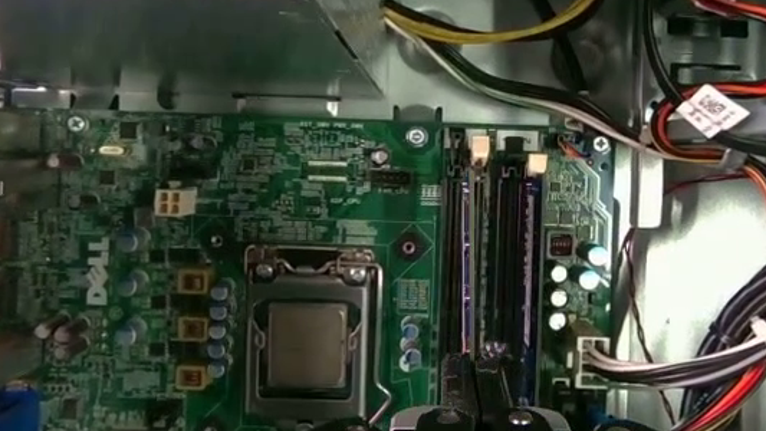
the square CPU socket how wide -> Around 3.1 cm
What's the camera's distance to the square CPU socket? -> Around 21.7 cm
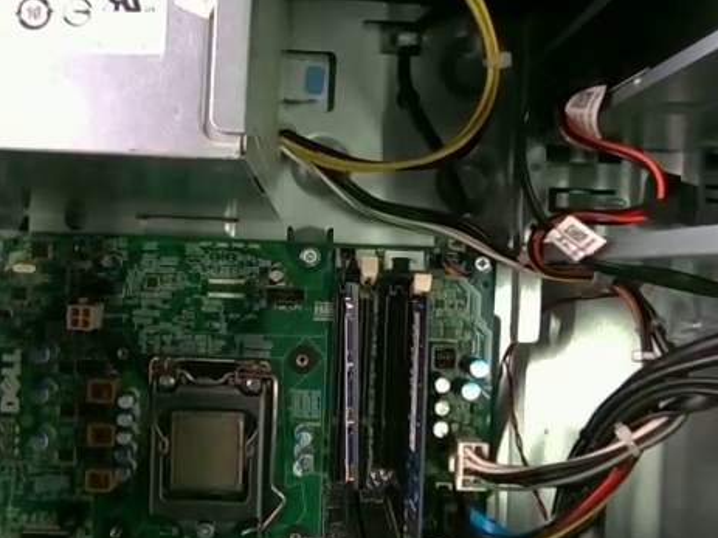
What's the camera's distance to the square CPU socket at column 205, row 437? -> Around 25.1 cm
